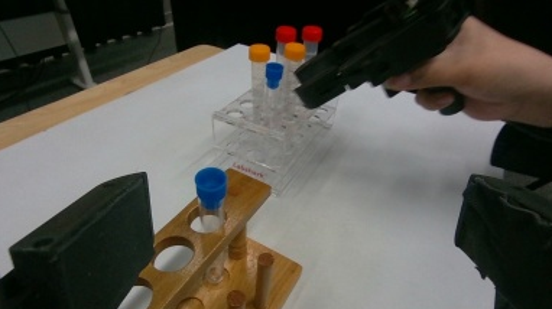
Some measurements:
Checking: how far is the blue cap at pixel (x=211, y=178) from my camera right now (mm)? 165 mm
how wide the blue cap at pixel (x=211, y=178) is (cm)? 1.5 cm
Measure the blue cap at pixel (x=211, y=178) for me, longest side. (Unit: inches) 0.8 in
